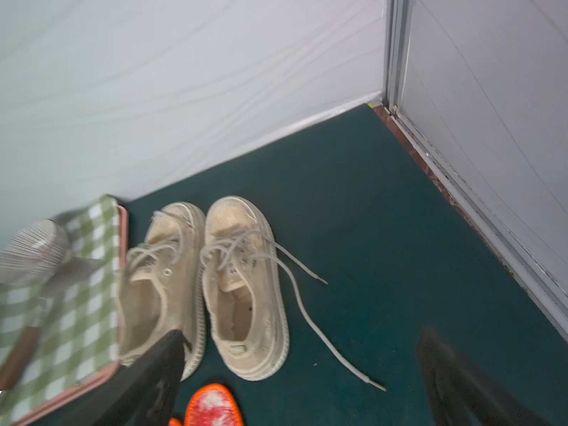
- Give the depth of point (x=153, y=355) relative to the camera. No need to be exact.
- From the look of it, point (x=153, y=355) is 0.08 metres from the camera.
- What distance is point (x=344, y=244) from the camera at? No need to be exact.
- Point (x=344, y=244) is at a depth of 0.37 metres.
- camera to point (x=138, y=24) longer than camera to point (x=229, y=108)?
- No.
- How do point (x=515, y=119) and point (x=133, y=97) compare, which is closer to the camera?
- Between point (x=515, y=119) and point (x=133, y=97), the one more in the foreground is point (x=515, y=119).
- How far are point (x=515, y=119) and point (x=344, y=244) from each other? No need to be exact.
- The Euclidean distance from point (x=515, y=119) to point (x=344, y=244) measures 0.25 metres.
- How far does the camera sit from point (x=357, y=74)? No need to be exact.
- In camera coordinates, point (x=357, y=74) has a depth of 0.44 metres.
